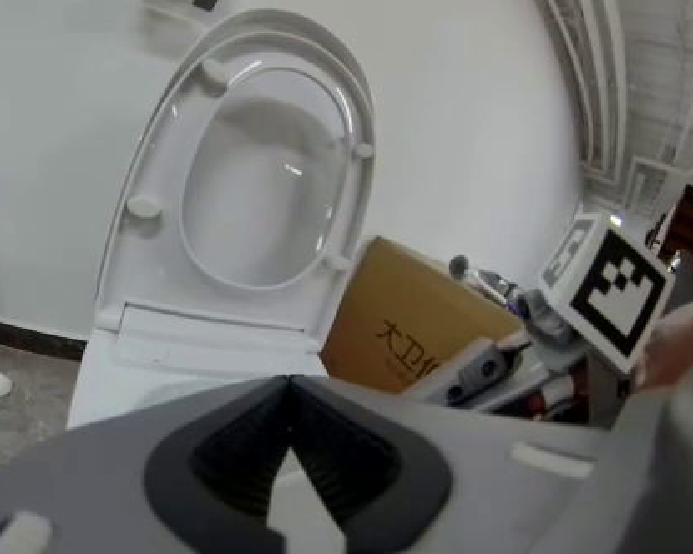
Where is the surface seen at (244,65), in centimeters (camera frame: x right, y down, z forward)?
(-11.4, -27.1, 23.9)

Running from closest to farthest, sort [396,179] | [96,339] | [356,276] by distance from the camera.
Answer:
[96,339] < [396,179] < [356,276]

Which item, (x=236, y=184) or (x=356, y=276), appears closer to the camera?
(x=236, y=184)

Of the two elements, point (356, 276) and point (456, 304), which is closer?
point (456, 304)

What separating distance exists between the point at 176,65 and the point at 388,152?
633 mm

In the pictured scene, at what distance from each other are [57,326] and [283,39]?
2.791ft

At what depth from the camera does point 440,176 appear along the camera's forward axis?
92.8 cm

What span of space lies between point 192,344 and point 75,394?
6.50 inches

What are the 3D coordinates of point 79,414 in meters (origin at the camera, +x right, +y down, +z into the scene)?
(-0.248, 0.146, 0.142)

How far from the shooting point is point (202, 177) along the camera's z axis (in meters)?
0.306

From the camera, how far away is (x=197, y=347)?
0.309 meters

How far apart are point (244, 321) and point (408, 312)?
498mm

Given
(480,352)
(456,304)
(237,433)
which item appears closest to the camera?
(237,433)

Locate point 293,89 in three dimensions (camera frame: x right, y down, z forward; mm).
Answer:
(-72, -307, 342)

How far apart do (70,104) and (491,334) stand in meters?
1.048

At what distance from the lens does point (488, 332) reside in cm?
57.1

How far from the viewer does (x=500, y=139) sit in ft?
3.567

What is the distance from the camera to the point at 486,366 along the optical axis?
0.180m

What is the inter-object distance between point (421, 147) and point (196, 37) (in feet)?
2.451

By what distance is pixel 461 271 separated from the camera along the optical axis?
0.811 metres

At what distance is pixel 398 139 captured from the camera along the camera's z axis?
756mm

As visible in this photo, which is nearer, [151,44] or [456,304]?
[151,44]

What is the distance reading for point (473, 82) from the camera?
0.846m
